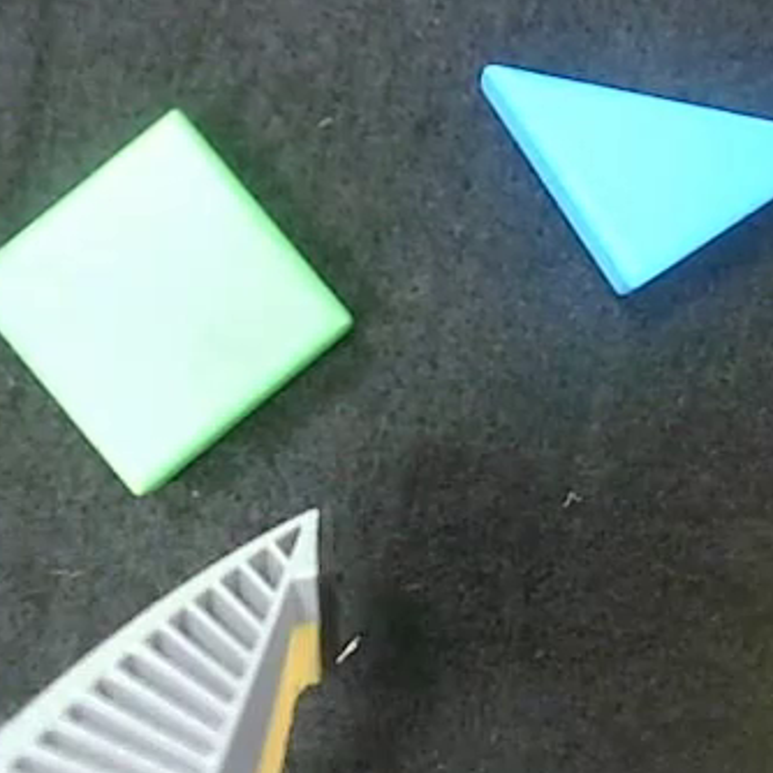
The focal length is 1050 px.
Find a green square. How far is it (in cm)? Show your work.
Pixel: (153, 299)
Opposite edges: (67, 194), (249, 413)
Apparent size = √((249 − 67)² + (413 − 194)²) = 285 px
True size ≈ 3.6 cm
Depth = focal length × true size / apparent size = 1050 × 3.6 / 285 = 13.3 cm
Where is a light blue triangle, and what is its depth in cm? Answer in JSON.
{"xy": [656, 177], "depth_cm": 13.3}
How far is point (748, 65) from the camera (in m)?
0.14
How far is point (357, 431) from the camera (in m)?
0.14
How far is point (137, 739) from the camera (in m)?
0.09
